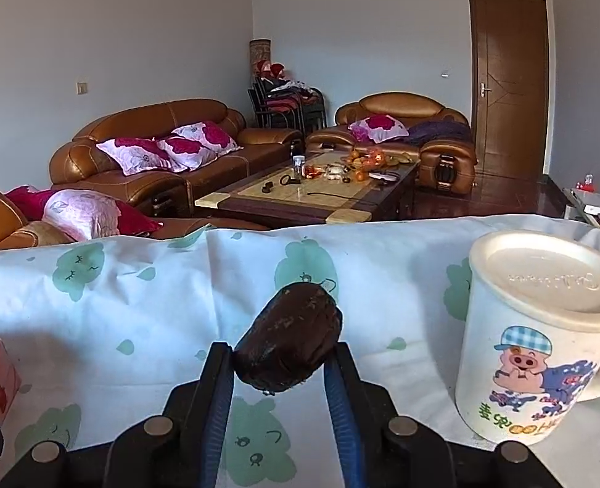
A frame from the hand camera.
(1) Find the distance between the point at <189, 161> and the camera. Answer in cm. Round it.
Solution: 252 centimeters
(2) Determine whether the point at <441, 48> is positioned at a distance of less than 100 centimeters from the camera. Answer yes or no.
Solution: no
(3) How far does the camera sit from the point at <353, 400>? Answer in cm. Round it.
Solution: 9 centimeters
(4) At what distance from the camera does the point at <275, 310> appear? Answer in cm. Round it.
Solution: 12 centimeters
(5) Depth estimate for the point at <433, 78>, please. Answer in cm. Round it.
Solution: 372 centimeters
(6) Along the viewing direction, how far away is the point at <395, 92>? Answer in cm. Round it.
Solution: 373 centimeters
